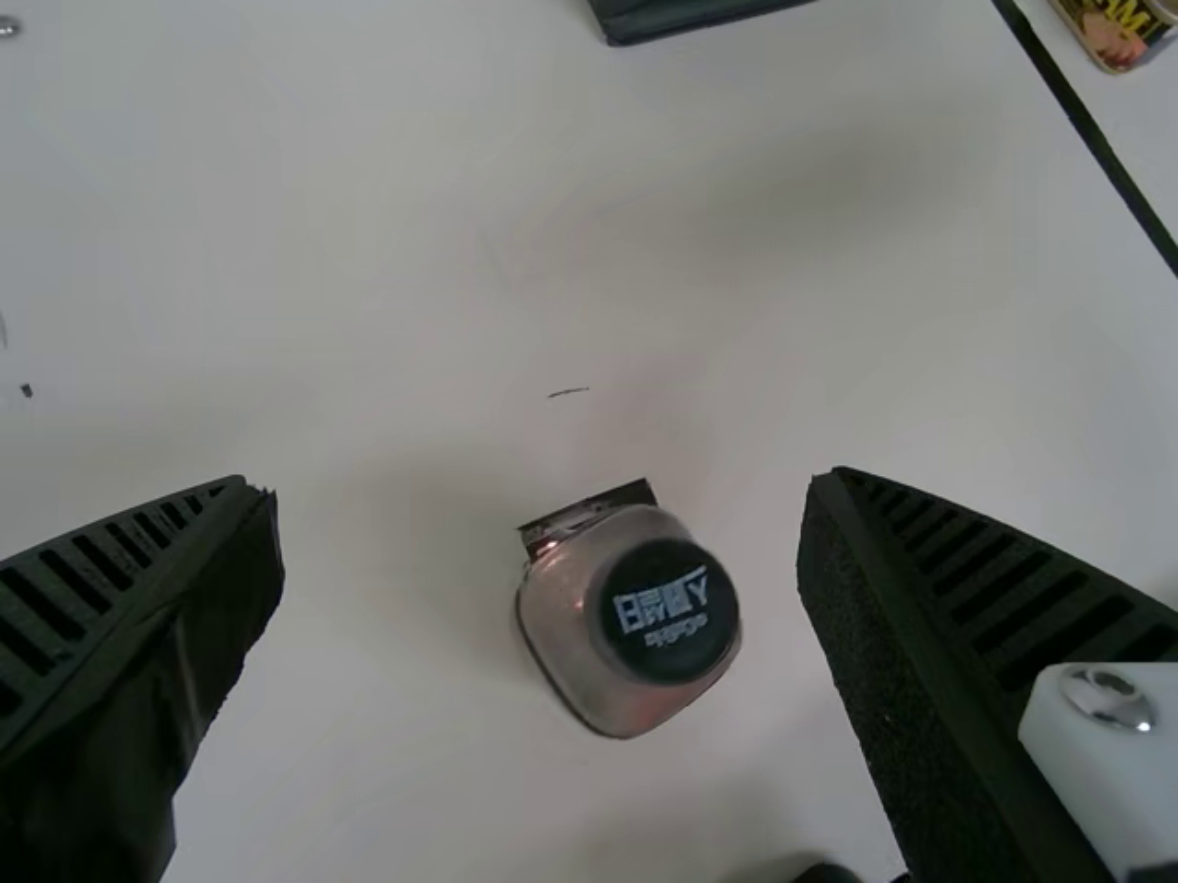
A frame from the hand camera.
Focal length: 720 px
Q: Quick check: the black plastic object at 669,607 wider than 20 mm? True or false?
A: true
